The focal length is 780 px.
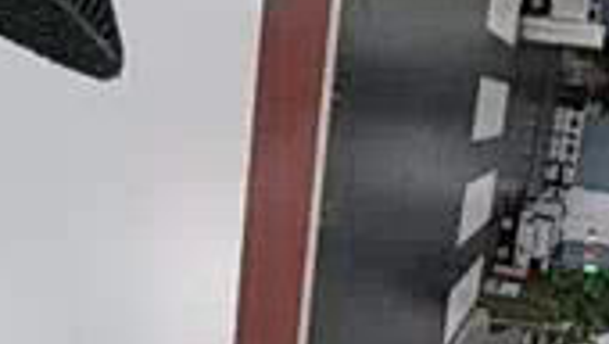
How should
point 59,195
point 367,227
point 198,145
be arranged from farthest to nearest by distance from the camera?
1. point 367,227
2. point 198,145
3. point 59,195

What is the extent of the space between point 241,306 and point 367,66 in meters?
1.39

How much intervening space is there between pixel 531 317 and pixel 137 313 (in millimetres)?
8454

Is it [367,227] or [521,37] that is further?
[521,37]

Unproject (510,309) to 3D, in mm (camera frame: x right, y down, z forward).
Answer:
(2296, 1527, 8338)

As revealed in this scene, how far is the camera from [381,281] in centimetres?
429.8

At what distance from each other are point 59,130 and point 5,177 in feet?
0.12

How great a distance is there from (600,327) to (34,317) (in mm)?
9163

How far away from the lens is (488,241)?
8.33 m

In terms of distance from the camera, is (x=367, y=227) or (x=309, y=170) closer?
(x=309, y=170)

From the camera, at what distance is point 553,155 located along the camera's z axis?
13.13 m

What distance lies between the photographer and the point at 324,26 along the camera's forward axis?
2.98 m

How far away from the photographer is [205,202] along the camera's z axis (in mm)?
506

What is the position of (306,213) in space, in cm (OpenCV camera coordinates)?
(1.7, 16.5, 307.8)

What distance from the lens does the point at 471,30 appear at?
18.800 ft

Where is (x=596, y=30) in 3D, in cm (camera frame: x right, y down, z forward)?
(319.9, -156.2, 833.8)

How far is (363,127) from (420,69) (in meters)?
1.00

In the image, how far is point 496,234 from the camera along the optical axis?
29.263 ft

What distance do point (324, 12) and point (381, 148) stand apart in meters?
1.14

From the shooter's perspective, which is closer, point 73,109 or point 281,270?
point 73,109

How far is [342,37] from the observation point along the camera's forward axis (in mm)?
3239

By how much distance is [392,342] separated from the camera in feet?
15.60

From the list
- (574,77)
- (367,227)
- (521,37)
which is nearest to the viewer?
(367,227)
